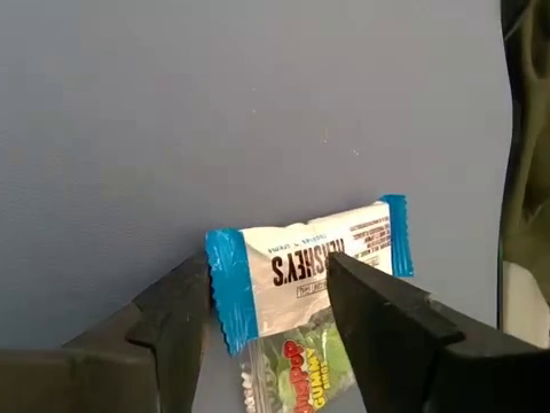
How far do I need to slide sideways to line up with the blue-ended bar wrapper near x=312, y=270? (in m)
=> 0.014 metres right
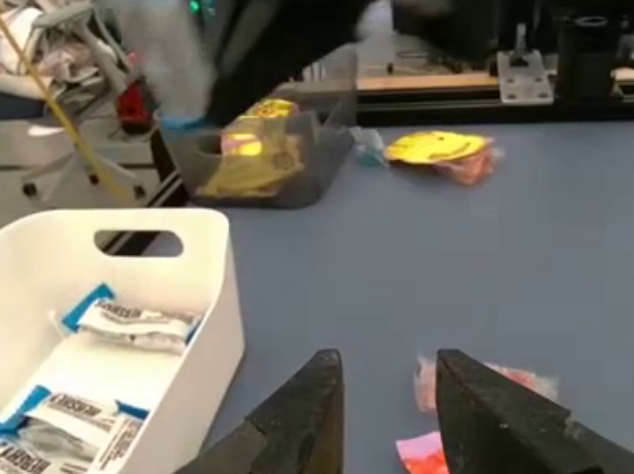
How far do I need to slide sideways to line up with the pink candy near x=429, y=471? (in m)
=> 0.028 metres right
